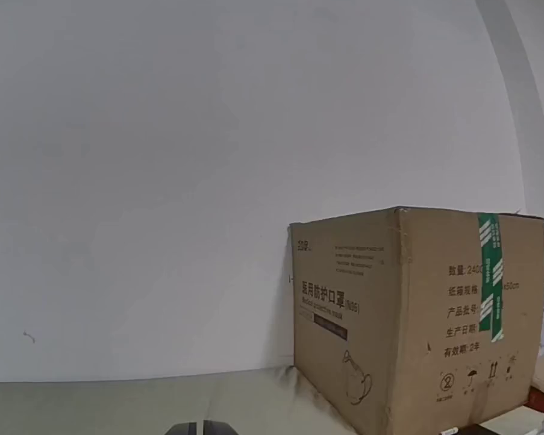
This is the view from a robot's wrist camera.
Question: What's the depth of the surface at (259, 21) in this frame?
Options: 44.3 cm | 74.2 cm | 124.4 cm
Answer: 124.4 cm

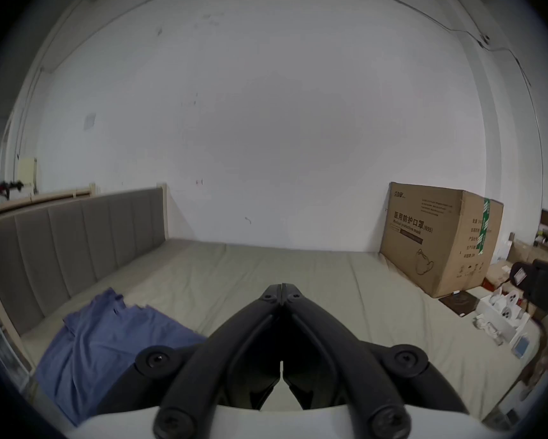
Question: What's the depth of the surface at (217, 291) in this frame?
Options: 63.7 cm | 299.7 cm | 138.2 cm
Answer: 63.7 cm

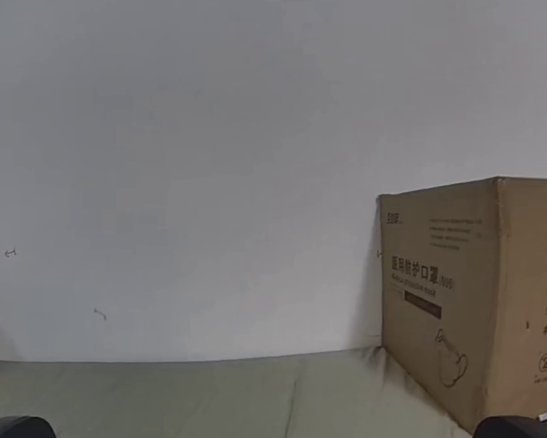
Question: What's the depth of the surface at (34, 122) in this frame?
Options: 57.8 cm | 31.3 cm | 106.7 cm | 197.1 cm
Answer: 106.7 cm

